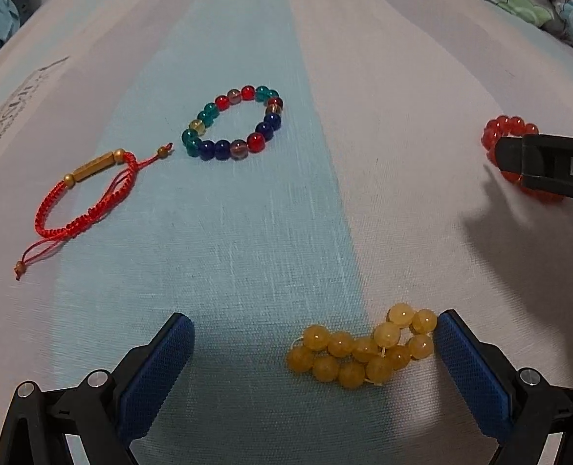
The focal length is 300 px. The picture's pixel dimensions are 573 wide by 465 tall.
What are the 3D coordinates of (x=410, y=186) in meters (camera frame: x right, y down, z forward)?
(0.064, -0.024, 0.144)

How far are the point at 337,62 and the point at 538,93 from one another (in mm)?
220

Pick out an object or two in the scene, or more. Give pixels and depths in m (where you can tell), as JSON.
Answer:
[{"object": "striped bedsheet", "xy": [267, 36], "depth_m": 0.243}, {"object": "yellow bead bracelet", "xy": [364, 351]}, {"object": "multicolour bead bracelet", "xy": [223, 149]}, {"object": "red cord bracelet", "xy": [93, 166]}]

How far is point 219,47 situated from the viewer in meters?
0.236

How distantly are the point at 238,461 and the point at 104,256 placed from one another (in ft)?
0.359

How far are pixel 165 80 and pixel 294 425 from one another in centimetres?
24.6

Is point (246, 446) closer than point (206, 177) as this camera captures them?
Yes

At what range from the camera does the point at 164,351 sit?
87 millimetres

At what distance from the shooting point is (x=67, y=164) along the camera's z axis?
164mm

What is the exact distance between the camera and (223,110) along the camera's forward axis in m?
0.181

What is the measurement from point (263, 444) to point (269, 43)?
0.947 ft

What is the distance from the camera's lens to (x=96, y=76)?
0.773 ft

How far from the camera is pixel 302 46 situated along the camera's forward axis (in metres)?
0.228

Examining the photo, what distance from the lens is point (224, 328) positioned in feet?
0.372

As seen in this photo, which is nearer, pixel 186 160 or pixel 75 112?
pixel 186 160

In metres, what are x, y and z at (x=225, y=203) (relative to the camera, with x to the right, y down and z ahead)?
(-0.030, -0.014, 0.142)

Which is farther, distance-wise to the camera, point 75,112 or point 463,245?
point 75,112

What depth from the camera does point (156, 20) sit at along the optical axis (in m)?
0.311
